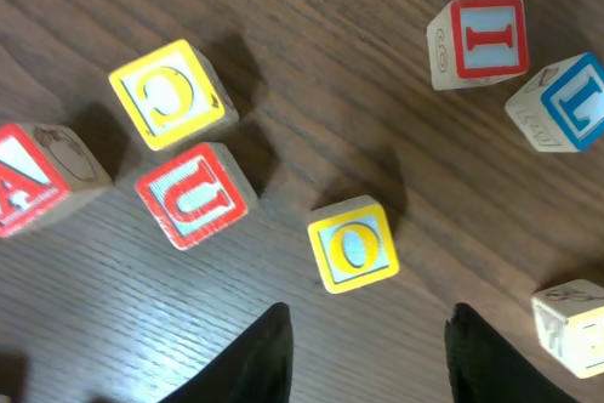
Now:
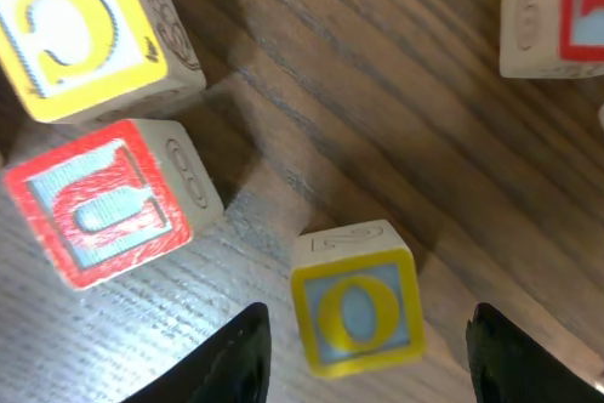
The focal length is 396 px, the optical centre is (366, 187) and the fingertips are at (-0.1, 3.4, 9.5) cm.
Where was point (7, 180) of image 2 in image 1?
[135, 186]
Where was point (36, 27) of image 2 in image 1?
[148, 95]
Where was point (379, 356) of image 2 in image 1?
[369, 276]
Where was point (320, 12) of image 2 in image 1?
[308, 62]
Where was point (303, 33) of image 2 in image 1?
[298, 77]
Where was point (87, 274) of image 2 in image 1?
[185, 240]
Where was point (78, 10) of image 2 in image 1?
[171, 83]
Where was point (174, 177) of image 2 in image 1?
[232, 176]
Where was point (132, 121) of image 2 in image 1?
[206, 144]
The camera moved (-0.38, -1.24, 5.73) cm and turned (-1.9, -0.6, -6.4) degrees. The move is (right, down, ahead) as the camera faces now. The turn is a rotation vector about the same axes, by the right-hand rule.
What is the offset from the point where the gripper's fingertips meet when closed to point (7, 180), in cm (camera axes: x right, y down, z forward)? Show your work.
In image 1: (135, 186)
Lens distortion: small
Corrected for the turn = (135, 186) rotated by (1.9, 0.6, 6.4) degrees = (142, 148)
Shift in x = 142 - 7 = 135 px
Pixels from centre = 142 - 366 = -224 px
Depth = (focal length × move right - pixels from centre × move ahead) / shift = (396 × (-0.38) - (-224) × 5.73) / 135 = (-150.48 - (-1283.52)) / 135 = 1133.04 / 135 = 8.4 cm
Right of the camera = (x - centre x) × depth / focal length = (7 - 366) × 8.4 / 396 = -7.6 cm
Down from the camera = (y - centre y) × depth / focal length = (180 - 187) × 8.4 / 396 = -0.1 cm
Offset = (right, down, depth) - fingertips = (-7.6, -0.1, 8.4) - (-0.1, 3.4, 9.5) = (-7.5, -3.5, -1.1) cm
Would the fingertips close on that exact spot? no
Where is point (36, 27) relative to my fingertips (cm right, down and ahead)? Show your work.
In image 1: (148, 95)
Lens distortion: small
Corrected for the turn = (148, 95) rotated by (1.9, 0.6, 6.4) degrees = (164, 58)
Shift in x = 164 - 36 = 128 px
Pixels from centre = 164 - 366 = -202 px
Depth = (focal length × move right - pixels from centre × move ahead) / shift = (396 × (-0.38) - (-202) × 5.73) / 128 = (-150.48 - (-1157.46)) / 128 = 1006.98 / 128 = 7.9 cm
Right of the camera = (x - centre x) × depth / focal length = (36 - 366) × 7.9 / 396 = -6.6 cm
Down from the camera = (y - centre y) × depth / focal length = (27 - 187) × 7.9 / 396 = -3.2 cm
Offset = (right, down, depth) - fingertips = (-6.6, -3.2, 7.9) - (-0.1, 3.4, 9.5) = (-6.5, -6.6, -1.6) cm
Would the fingertips close on that exact spot? no
